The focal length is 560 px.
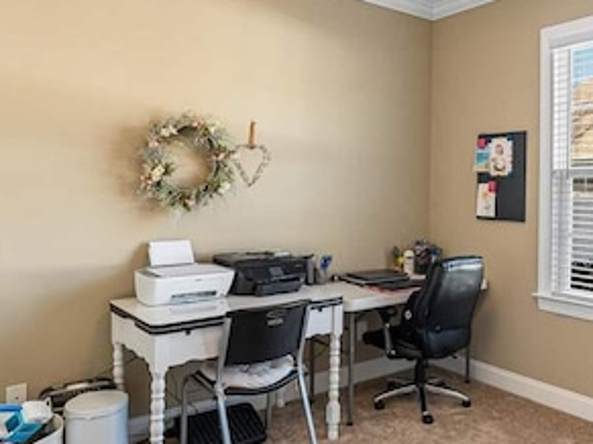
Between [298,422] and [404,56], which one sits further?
[404,56]

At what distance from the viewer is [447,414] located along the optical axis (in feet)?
10.4

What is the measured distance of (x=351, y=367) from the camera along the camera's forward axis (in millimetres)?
3196

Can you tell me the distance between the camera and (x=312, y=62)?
3.51 meters

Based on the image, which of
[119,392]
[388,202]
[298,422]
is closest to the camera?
[119,392]

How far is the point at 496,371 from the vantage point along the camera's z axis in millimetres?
3519

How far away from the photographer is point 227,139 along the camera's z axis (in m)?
3.13

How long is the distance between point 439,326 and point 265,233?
45.6 inches

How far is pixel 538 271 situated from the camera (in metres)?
3.25

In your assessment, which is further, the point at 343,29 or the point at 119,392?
the point at 343,29

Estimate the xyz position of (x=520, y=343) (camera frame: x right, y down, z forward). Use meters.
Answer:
(1.42, 0.76, 3.37)

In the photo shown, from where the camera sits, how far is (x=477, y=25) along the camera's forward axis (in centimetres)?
362

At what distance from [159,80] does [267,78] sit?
64 cm

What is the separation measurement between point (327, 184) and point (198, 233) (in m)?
0.90

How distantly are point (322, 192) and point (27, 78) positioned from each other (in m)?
1.71

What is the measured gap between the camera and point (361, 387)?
365 centimetres

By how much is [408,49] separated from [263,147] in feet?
4.58

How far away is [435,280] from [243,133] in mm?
1385

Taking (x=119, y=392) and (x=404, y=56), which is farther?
(x=404, y=56)

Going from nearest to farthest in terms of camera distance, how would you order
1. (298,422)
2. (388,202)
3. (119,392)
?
(119,392)
(298,422)
(388,202)

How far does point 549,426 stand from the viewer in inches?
116

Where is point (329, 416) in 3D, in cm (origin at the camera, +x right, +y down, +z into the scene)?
(19, 100, 295)

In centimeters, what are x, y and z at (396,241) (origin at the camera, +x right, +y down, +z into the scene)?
(73, 13, 391)
